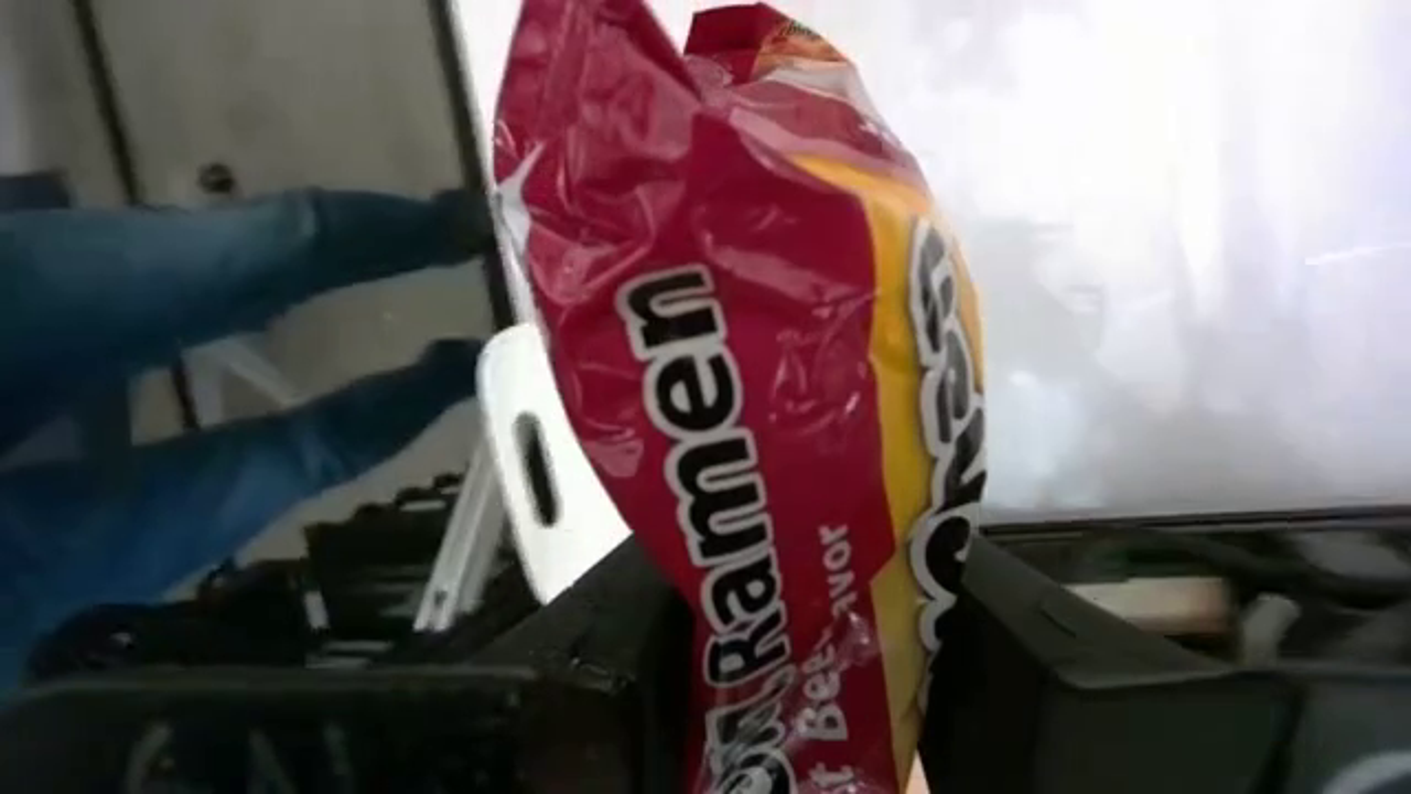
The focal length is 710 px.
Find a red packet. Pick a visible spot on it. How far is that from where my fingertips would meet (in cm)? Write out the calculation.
Where the fingertips would meet: at (776, 522), depth ≈ 10.9 cm
Red packet: at (763, 422), depth ≈ 6.3 cm
Forward = object depth - fingertip depth = 6.3 - 10.9 = -4.6 cm
Right of the fingertips ≈ -0.6 cm
Down from the fingertips ≈ -1.7 cm
Straight-line distance = √(forward² + right² + down²) = √((-4.6)² + (-0.6)² + (-1.7)²) = 4.9 cm
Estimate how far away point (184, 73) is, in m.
1.56
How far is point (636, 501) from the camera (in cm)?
6.4
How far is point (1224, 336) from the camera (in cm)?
28.4
